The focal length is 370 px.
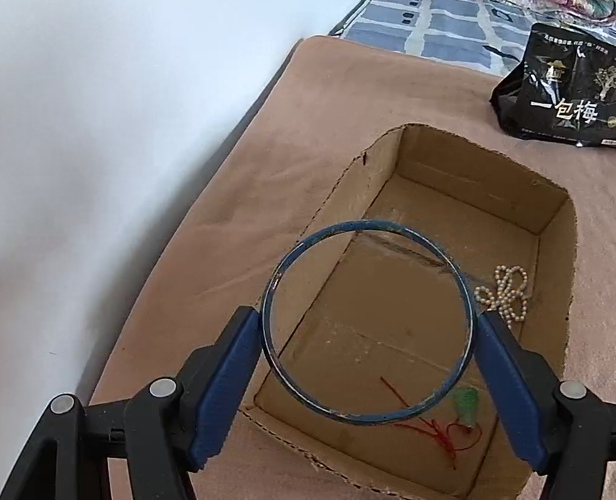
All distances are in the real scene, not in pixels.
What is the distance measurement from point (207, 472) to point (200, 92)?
319 millimetres

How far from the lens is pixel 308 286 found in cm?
25.2

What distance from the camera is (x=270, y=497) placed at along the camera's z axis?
19.9 cm

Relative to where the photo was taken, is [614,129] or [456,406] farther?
[614,129]

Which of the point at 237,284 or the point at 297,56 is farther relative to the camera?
the point at 297,56

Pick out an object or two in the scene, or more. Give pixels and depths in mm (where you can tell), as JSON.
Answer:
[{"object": "cardboard box", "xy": [557, 273], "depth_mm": 231}, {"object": "blue bangle", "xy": [367, 319]}]

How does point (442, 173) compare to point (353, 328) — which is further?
point (442, 173)

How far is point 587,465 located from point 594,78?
46.9cm

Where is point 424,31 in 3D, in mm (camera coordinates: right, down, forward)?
(217, -428, 611)

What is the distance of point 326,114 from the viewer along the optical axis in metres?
0.410

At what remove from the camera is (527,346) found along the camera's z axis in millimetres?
228

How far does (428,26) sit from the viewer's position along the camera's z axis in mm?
633

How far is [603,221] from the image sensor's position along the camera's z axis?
307 mm

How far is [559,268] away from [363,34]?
0.551 m

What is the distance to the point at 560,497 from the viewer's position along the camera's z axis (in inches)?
1.62

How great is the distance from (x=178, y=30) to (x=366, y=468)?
13.73 inches

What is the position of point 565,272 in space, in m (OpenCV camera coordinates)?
(0.180, 0.020, 0.218)

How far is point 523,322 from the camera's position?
0.250m
